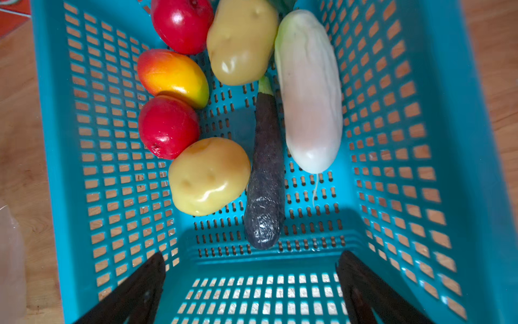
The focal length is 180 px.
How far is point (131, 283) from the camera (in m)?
0.071
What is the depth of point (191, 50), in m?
0.189
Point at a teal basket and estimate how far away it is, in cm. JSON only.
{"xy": [412, 203], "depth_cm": 10.7}
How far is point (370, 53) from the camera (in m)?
0.120
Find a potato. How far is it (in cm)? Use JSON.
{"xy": [243, 28], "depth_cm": 15.7}
